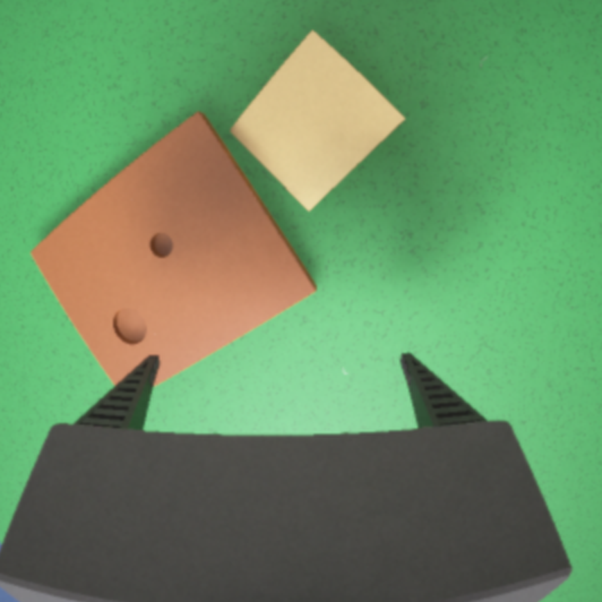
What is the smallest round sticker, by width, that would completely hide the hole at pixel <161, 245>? 1 centimetre
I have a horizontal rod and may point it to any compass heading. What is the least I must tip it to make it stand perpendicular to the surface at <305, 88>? 68°
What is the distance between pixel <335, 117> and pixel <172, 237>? 8 centimetres
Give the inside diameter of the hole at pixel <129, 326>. 2 centimetres
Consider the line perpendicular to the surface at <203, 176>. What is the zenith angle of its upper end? 0°
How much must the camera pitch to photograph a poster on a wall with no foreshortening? 74°
